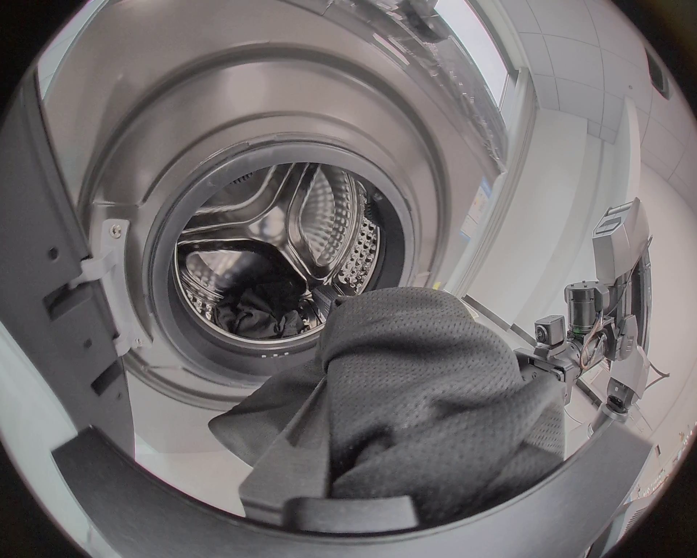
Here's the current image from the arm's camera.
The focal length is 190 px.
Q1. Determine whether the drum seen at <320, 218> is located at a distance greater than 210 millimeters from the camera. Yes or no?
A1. Yes.

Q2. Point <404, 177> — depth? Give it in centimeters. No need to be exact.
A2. It's 19 centimeters away.

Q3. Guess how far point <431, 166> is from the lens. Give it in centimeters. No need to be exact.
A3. 19 centimeters from the camera.

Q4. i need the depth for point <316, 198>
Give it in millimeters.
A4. Roughly 450 millimeters.

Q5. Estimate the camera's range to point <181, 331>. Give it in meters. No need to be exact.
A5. I'd estimate 0.15 meters.

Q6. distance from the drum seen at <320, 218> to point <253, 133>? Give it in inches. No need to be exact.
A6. roughly 15 inches

